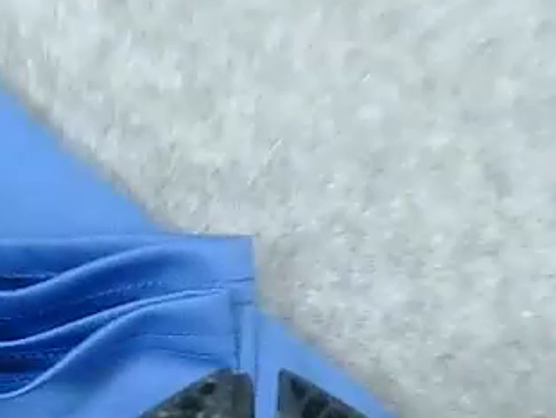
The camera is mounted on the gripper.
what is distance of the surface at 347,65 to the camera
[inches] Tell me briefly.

Approximately 9.5 inches.

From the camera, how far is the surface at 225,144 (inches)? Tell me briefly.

The depth is 9.3 inches.

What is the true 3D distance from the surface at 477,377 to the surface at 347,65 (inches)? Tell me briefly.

Estimated: 4.0 inches.

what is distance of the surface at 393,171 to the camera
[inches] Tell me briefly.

I'd estimate 9.5 inches.

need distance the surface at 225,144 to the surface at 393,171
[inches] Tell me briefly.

Around 2.0 inches.

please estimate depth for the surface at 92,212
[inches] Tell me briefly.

The surface at 92,212 sits about 9.0 inches away.

